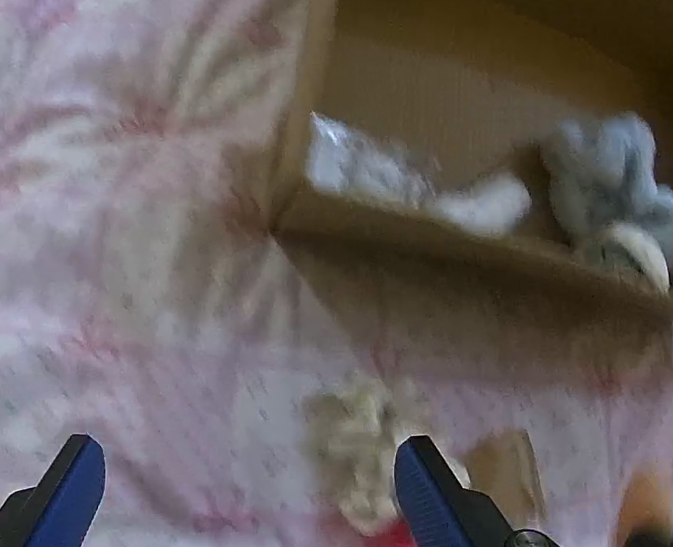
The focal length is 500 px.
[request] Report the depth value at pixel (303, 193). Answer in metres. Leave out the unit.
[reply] 0.146
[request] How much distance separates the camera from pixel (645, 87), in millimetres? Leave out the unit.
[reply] 298
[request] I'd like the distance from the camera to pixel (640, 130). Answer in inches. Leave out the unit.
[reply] 9.0
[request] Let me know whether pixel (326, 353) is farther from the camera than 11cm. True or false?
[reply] true
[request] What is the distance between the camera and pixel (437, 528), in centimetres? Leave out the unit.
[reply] 8.9
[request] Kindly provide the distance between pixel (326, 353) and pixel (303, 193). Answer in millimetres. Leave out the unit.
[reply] 84
